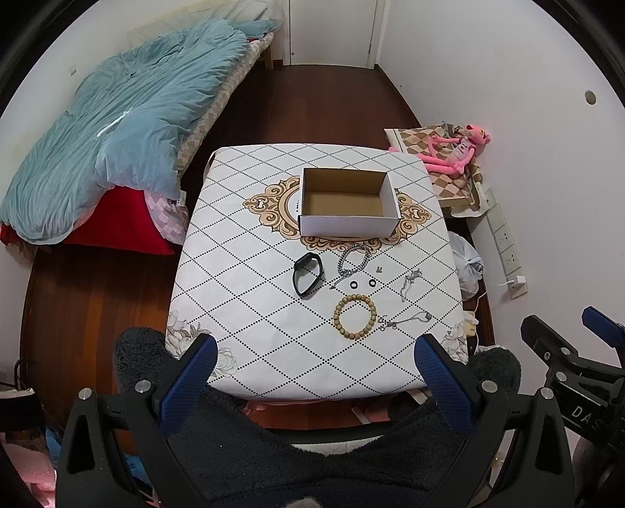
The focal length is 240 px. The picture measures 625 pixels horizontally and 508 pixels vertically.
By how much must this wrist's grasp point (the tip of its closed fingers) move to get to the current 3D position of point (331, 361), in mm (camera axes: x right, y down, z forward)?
(28, 120, 232)

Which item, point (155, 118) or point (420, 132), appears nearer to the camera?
point (155, 118)

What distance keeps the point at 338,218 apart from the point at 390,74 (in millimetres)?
2060

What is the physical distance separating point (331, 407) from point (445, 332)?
50.1cm

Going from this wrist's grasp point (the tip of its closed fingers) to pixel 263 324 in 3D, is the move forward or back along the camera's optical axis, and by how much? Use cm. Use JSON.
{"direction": "forward", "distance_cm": 25.3}

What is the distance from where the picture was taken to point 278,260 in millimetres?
433

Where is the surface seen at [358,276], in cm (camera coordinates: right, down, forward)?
(7.9, 1.9, 42.5)

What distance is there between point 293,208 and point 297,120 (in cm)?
114.0

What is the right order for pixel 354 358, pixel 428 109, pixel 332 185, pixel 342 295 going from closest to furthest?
pixel 354 358 < pixel 342 295 < pixel 332 185 < pixel 428 109

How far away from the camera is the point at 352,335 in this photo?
1.238ft

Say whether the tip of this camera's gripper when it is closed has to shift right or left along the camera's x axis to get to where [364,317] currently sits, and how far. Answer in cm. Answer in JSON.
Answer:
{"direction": "right", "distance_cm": 8.5}

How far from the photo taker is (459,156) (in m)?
0.770

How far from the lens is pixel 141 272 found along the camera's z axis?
2.865 ft

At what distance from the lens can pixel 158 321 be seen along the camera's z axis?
0.799 m

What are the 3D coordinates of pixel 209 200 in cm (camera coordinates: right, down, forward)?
(-23.3, -14.4, 48.6)

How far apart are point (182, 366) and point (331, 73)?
96.22 inches

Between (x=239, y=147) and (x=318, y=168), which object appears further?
(x=239, y=147)

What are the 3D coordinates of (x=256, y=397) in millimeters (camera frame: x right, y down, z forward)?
(-95, 219, 345)

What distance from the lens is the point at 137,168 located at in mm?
418

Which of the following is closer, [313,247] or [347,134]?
[313,247]

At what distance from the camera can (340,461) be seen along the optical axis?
10.43 inches

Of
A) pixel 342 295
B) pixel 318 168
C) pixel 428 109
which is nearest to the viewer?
pixel 342 295

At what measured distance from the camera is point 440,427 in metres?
0.276

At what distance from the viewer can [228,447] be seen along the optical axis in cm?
25.4

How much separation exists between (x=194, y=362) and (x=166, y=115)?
670 mm

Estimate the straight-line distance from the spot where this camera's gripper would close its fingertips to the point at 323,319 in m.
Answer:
0.267

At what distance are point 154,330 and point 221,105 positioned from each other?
83.7 cm
